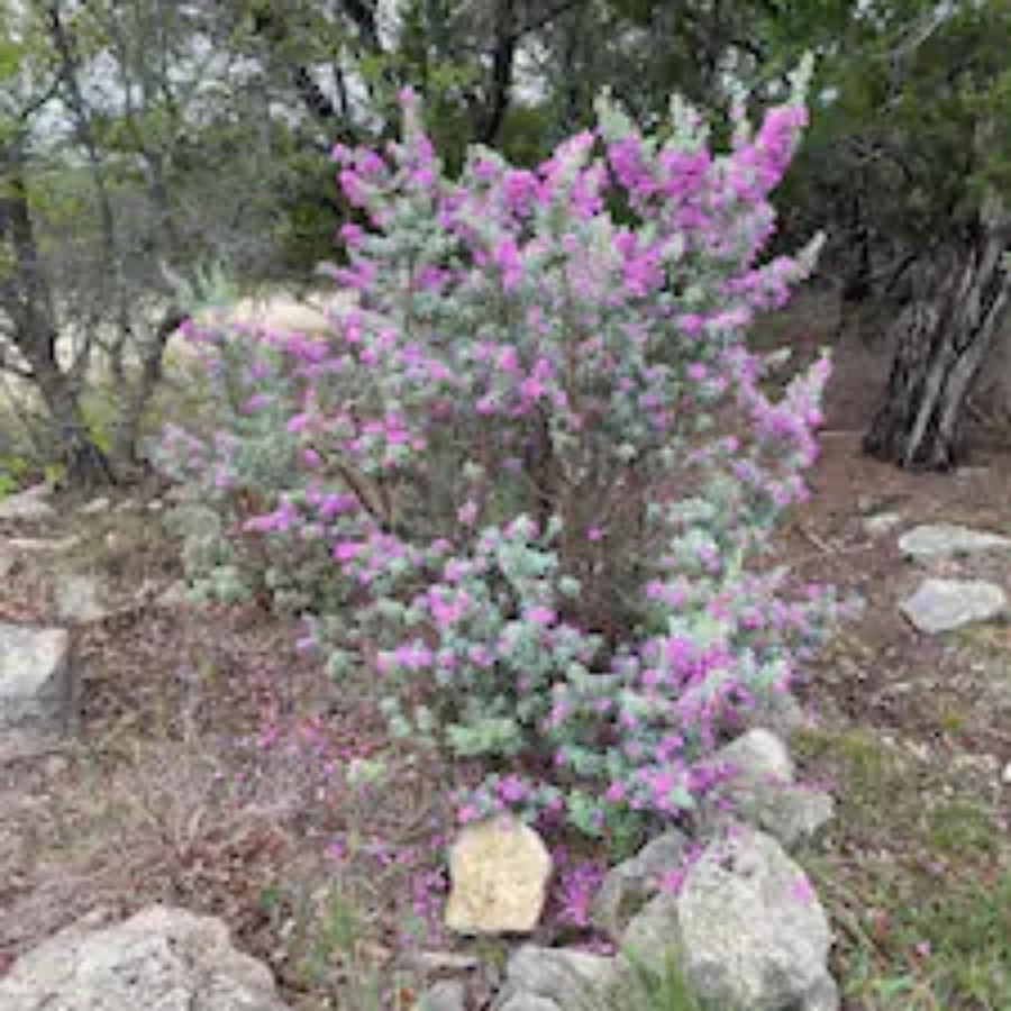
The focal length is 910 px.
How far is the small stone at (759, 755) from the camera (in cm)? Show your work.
Opposite edges: (715, 759), (792, 759)
Physical span ≈ 19.9 cm
Span in the image = 792 − 715 = 77 px
Distance from the camera = focal length × physical span ÷ span in the image = 910 × 19.9 ÷ 77 = 235.2 cm
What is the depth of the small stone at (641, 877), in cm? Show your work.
Opposite edges: (685, 834), (593, 926)
Physical span ≈ 30.3 cm
Span in the image = √((685 − 593)² + (926 − 834)²) = 130 px
Distance from the camera = focal length × physical span ÷ span in the image = 910 × 30.3 ÷ 130 = 212.1 cm
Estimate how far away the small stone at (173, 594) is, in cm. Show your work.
Opposite edges: (156, 598), (189, 598)
Physical span ≈ 13.6 cm
Span in the image = 189 − 156 = 33 px
Distance from the camera = focal length × physical span ÷ span in the image = 910 × 13.6 ÷ 33 = 375.0 cm
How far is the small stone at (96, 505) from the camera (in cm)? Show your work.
Opposite edges: (79, 511), (110, 499)
Physical span ≈ 17.1 cm
Span in the image = √((110 − 79)² + (511 − 499)²) = 33 px
Distance from the camera = focal length × physical span ÷ span in the image = 910 × 17.1 ÷ 33 = 471.5 cm
